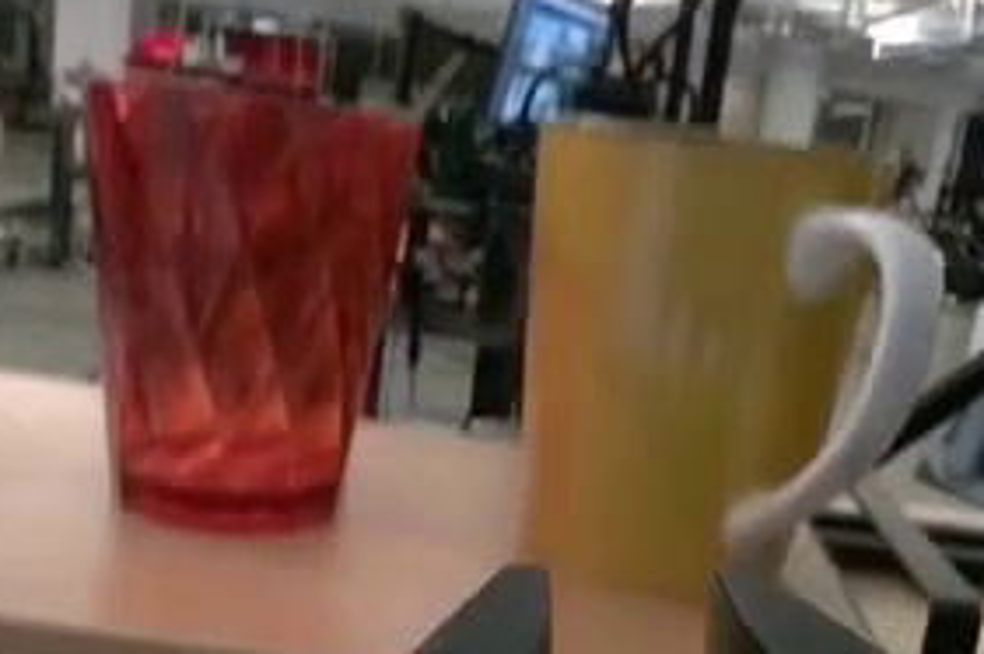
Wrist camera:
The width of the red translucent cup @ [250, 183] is 7.4 centimeters.
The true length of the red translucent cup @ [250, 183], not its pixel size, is 11.5 centimeters.
